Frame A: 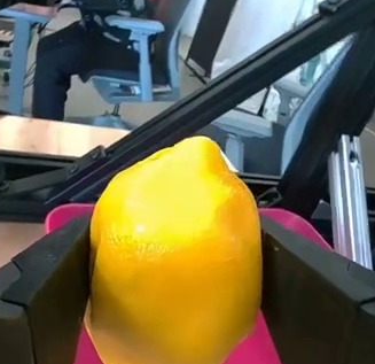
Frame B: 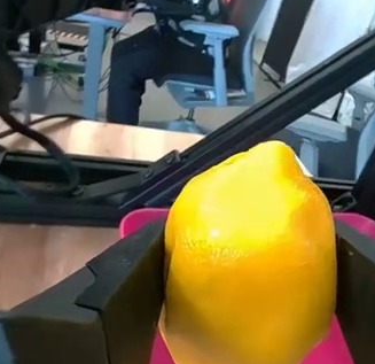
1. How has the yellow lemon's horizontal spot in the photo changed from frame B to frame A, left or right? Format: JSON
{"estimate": "left"}
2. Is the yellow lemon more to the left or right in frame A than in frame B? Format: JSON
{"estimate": "left"}
